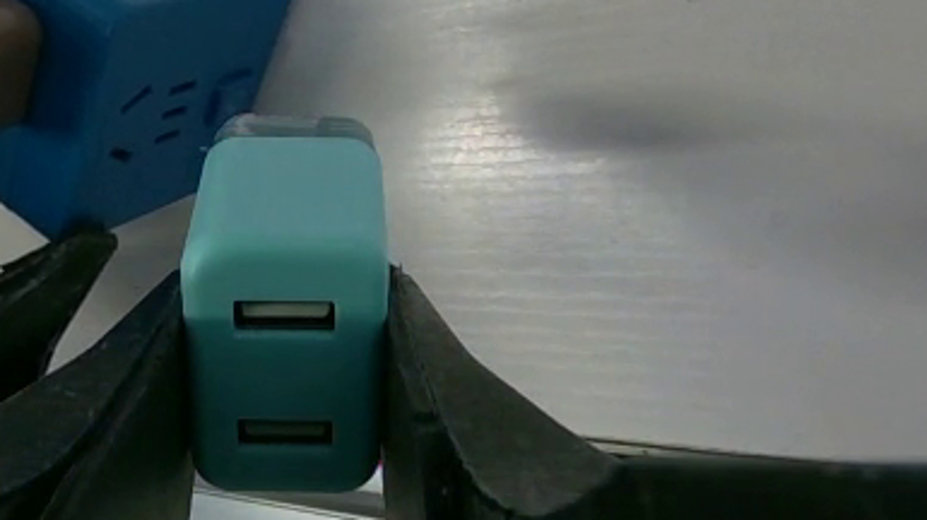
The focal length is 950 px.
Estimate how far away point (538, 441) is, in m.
0.08
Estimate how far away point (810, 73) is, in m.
0.17
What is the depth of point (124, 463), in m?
0.08
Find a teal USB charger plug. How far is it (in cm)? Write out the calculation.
Location: (287, 270)
Endpoints: (184, 303), (386, 303)
Apparent span = 386 - 184 = 202 px
True span ≈ 2.5 cm
Distance = focal length × true span / apparent span = 950 × 2.5 / 202 = 11.8 cm
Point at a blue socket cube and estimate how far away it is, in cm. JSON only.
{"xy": [157, 15], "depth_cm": 17.8}
